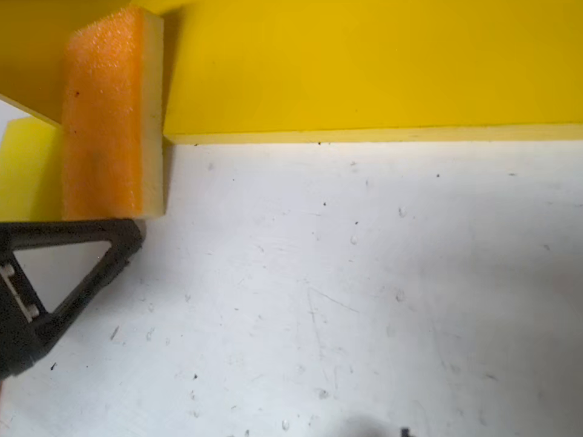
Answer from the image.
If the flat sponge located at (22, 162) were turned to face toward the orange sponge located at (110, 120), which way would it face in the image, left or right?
right
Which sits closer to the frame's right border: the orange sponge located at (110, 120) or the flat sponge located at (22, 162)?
the orange sponge
